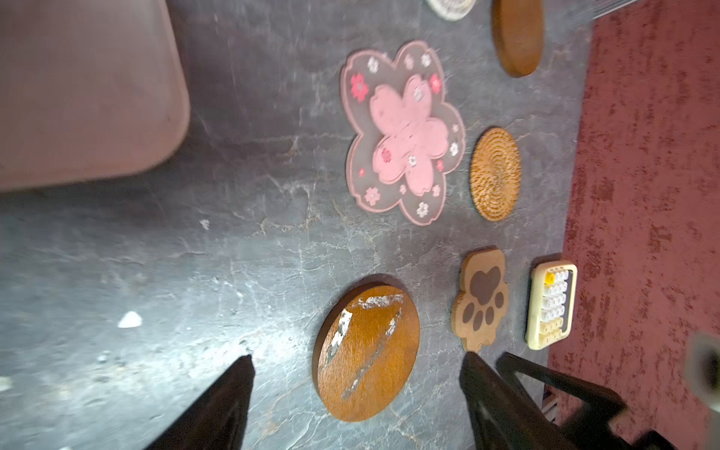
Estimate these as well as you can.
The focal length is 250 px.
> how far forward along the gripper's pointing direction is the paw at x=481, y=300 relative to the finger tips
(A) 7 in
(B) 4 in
(A) 7 in
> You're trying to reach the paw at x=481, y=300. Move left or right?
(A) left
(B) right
(B) right
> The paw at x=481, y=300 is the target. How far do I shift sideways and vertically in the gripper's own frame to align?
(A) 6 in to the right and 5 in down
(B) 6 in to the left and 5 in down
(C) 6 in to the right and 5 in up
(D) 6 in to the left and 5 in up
(A) 6 in to the right and 5 in down
